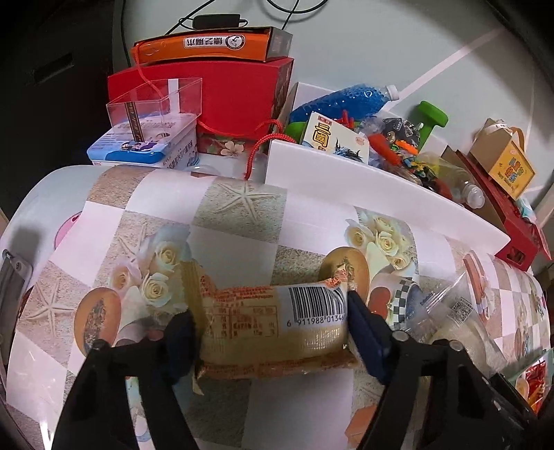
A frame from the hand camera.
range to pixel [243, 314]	8.5 cm.
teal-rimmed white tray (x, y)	Not in frame.
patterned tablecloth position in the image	[242, 215]
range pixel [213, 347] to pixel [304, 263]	7.7 cm.
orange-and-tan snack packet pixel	[274, 329]
